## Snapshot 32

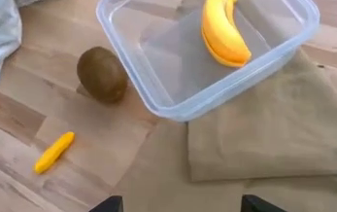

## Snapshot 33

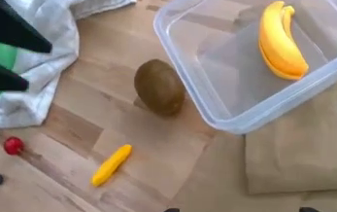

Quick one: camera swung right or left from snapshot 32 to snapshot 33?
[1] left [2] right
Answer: 1
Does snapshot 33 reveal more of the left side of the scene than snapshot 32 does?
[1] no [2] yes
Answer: 2
